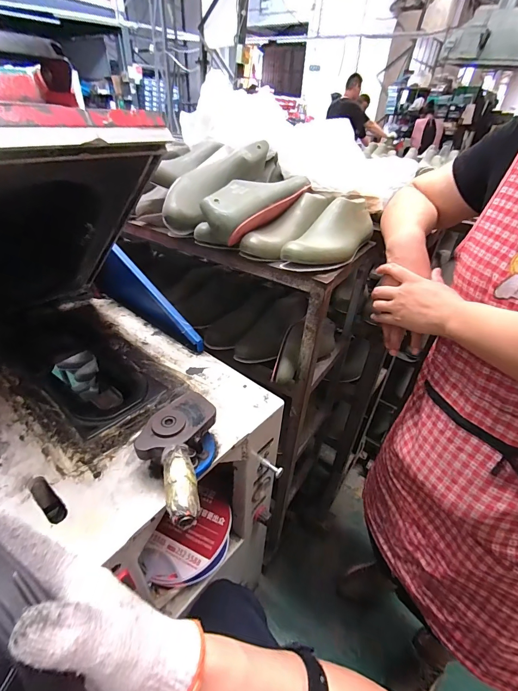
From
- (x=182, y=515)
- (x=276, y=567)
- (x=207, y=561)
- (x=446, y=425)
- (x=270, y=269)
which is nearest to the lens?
(x=182, y=515)

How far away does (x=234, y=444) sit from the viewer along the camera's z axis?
491 mm

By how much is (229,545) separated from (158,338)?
0.480 meters

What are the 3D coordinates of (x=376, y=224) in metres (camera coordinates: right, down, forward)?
(0.243, -0.251, 0.669)

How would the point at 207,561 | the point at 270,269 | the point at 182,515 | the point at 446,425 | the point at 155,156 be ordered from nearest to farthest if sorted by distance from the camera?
the point at 182,515
the point at 155,156
the point at 446,425
the point at 270,269
the point at 207,561

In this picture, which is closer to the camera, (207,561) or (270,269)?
(270,269)

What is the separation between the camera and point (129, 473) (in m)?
0.442

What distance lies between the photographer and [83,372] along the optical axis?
4.255ft

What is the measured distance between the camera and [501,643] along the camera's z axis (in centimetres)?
47.7

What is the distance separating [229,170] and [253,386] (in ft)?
1.350

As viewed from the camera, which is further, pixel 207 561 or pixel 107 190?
pixel 207 561

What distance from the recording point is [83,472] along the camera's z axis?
440 millimetres

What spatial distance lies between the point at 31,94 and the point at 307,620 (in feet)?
4.461

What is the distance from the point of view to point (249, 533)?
0.737 m

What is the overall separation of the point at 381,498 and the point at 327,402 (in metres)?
0.302

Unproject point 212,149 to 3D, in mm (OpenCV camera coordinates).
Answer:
(-100, -421, 692)

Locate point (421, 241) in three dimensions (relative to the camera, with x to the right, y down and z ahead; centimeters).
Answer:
(26.4, -16.8, 52.2)

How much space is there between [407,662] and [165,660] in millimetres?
1096

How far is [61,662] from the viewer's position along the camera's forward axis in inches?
6.81

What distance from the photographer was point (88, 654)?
18.1cm

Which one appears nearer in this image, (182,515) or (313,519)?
(182,515)

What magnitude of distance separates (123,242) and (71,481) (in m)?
0.904

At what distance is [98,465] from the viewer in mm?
448
